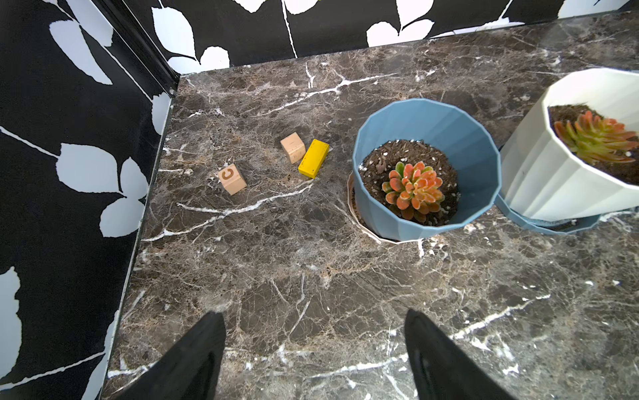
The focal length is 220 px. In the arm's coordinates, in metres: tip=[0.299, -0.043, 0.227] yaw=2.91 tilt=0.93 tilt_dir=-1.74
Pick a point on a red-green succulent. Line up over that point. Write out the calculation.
Red-green succulent: at (411, 189)
Spot straight below the gripper: (328, 315)
Error right in the picture ~ 0.095 m
Error up in the picture ~ 0.113 m
Picture right, in the arm's axes = (cos(yaw), sin(yaw)) = (cos(2.91), sin(2.91)) = (-0.973, 0.230)
Picture up, in the arm's axes = (-sin(yaw), cos(yaw)) = (-0.230, -0.973)
Move = error right * picture right + error up * picture up = 0.095 * (-0.973, 0.230) + 0.113 * (-0.230, -0.973) = (-0.118, -0.088) m
Goal = tip + move = (0.299, -0.043) + (-0.118, -0.088) = (0.181, -0.131) m
Distance to move = sqrt((-0.118)**2 + (-0.088)**2) = 0.147 m
Lined up to begin with (within 0.02 m)? 0.147 >= 0.02, so no
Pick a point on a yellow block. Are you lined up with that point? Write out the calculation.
Yellow block: at (309, 167)
Spot straight below the gripper: (328, 315)
Error right in the picture ~ -0.023 m
Error up in the picture ~ 0.197 m
Picture right, in the arm's axes = (cos(yaw), sin(yaw)) = (cos(2.91), sin(2.91)) = (-0.973, 0.230)
Picture up, in the arm's axes = (-sin(yaw), cos(yaw)) = (-0.230, -0.973)
Move = error right * picture right + error up * picture up = -0.023 * (-0.973, 0.230) + 0.197 * (-0.230, -0.973) = (-0.023, -0.197) m
Goal = tip + move = (0.299, -0.043) + (-0.023, -0.197) = (0.276, -0.240) m
Distance to move = sqrt((-0.023)**2 + (-0.197)**2) = 0.198 m
Lined up (within 0.02 m)? 0.198 >= 0.02, so no
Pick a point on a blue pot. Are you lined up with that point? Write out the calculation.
Blue pot: at (424, 120)
Spot straight below the gripper: (328, 315)
Error right in the picture ~ 0.122 m
Error up in the picture ~ 0.191 m
Picture right, in the arm's axes = (cos(yaw), sin(yaw)) = (cos(2.91), sin(2.91)) = (-0.973, 0.230)
Picture up, in the arm's axes = (-sin(yaw), cos(yaw)) = (-0.230, -0.973)
Move = error right * picture right + error up * picture up = 0.122 * (-0.973, 0.230) + 0.191 * (-0.230, -0.973) = (-0.163, -0.158) m
Goal = tip + move = (0.299, -0.043) + (-0.163, -0.158) = (0.136, -0.201) m
Distance to move = sqrt((-0.163)**2 + (-0.158)**2) = 0.227 m
Lined up (within 0.02 m)? 0.227 >= 0.02, so no
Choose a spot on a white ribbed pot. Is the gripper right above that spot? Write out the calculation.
White ribbed pot: at (553, 188)
Spot straight below the gripper: (328, 315)
Error right in the picture ~ 0.242 m
Error up in the picture ~ 0.111 m
Picture right, in the arm's axes = (cos(yaw), sin(yaw)) = (cos(2.91), sin(2.91)) = (-0.973, 0.230)
Picture up, in the arm's axes = (-sin(yaw), cos(yaw)) = (-0.230, -0.973)
Move = error right * picture right + error up * picture up = 0.242 * (-0.973, 0.230) + 0.111 * (-0.230, -0.973) = (-0.261, -0.052) m
Goal = tip + move = (0.299, -0.043) + (-0.261, -0.052) = (0.038, -0.095) m
Distance to move = sqrt((-0.261)**2 + (-0.052)**2) = 0.266 m
Lined up (within 0.02 m)? 0.266 >= 0.02, so no
